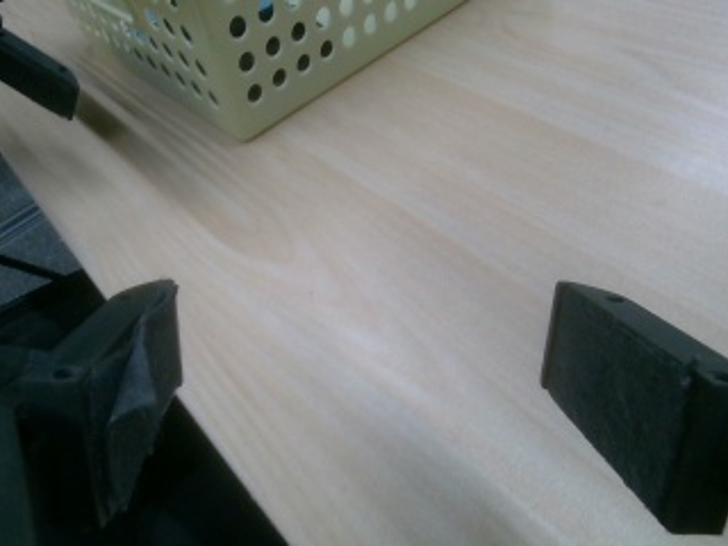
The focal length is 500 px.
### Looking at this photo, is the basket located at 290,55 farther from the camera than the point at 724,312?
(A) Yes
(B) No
(A) Yes

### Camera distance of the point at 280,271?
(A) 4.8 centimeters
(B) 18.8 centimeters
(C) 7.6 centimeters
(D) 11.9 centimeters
(B) 18.8 centimeters

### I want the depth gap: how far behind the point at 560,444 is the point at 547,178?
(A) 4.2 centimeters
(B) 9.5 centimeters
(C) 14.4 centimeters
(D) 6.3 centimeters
(D) 6.3 centimeters

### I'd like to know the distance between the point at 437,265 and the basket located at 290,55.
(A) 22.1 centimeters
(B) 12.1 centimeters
(B) 12.1 centimeters

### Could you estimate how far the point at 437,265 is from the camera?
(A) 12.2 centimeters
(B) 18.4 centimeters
(B) 18.4 centimeters

